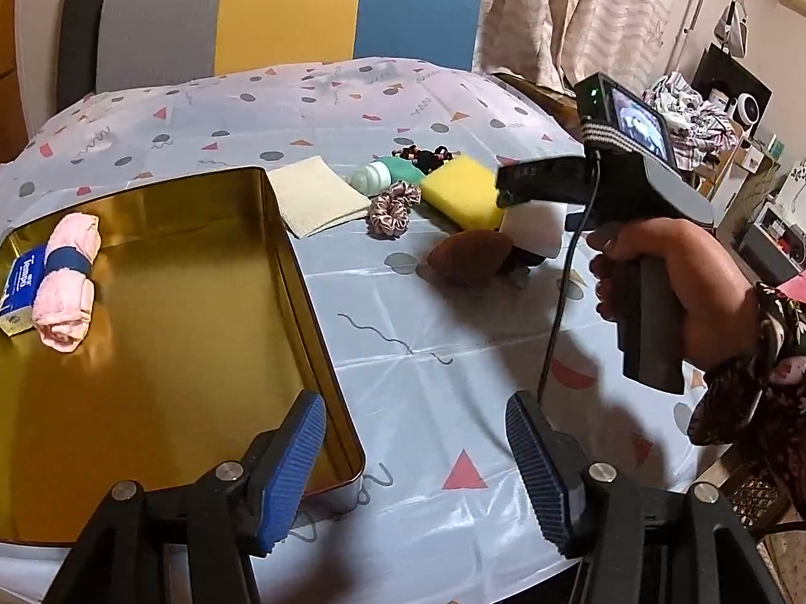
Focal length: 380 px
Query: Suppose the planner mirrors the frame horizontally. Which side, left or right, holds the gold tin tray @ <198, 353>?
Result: right
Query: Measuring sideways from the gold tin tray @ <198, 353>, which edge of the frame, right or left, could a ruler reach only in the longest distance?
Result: right
